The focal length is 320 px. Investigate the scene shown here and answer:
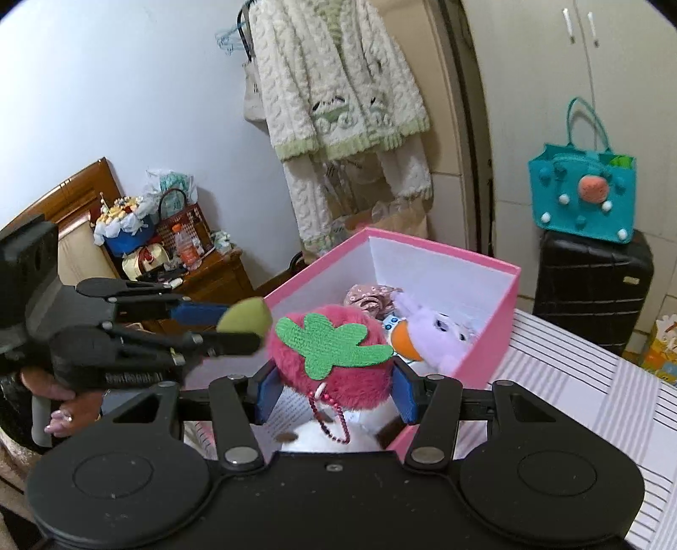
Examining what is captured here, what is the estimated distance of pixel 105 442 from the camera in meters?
0.055

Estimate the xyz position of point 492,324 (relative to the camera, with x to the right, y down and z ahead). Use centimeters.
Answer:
(12.3, 2.4, 22.2)

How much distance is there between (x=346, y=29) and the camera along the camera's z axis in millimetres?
720

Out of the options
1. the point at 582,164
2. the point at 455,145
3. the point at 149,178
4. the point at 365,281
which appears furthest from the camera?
the point at 149,178

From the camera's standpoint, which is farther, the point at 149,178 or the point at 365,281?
the point at 149,178

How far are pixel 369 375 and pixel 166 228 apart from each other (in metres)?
1.191

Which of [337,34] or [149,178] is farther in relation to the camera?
[149,178]

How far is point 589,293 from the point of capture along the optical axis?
2.060ft

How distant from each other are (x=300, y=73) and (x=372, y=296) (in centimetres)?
72.5

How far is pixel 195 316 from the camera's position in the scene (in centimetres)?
22.7

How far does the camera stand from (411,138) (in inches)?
40.66

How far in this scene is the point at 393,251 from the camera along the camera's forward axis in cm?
36.8

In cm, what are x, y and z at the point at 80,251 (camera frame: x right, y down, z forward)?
(-95.5, -15.5, 89.3)

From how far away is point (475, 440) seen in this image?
0.243 metres

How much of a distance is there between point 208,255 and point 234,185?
43.0 cm

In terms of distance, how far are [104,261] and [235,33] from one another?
1.015 metres

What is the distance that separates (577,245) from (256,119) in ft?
4.233

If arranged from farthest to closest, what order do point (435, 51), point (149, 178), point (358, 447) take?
point (149, 178), point (435, 51), point (358, 447)

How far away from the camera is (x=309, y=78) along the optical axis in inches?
29.15

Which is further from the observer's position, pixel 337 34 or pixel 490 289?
pixel 337 34

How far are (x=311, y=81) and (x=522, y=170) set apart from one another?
0.677 metres

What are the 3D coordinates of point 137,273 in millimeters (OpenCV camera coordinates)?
(-714, -70, 986)

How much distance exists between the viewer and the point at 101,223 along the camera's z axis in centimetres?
86.6
